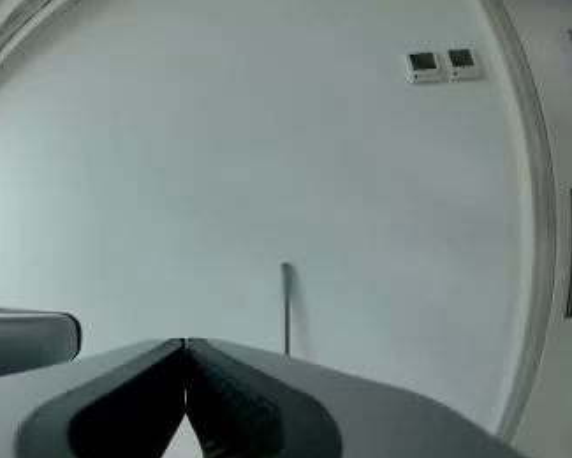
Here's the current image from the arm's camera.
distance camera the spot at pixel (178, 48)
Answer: Somewhere near 29.7 in.
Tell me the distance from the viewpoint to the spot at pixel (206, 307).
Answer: Estimated at 31.3 in.
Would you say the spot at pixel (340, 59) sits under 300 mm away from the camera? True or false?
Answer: False
